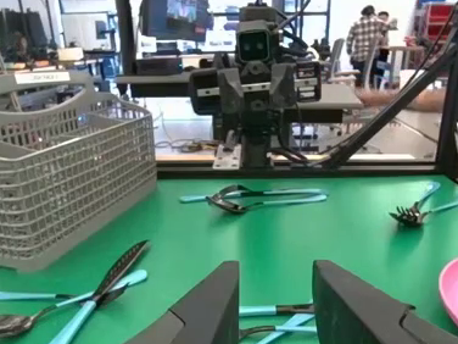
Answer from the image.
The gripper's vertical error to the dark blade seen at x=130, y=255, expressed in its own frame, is 6.1 inches down.
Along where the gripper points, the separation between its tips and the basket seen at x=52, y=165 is 13.6 inches.
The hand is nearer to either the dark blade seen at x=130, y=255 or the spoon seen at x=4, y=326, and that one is the spoon.
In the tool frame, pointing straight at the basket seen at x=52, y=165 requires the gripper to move down.
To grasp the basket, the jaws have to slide left.
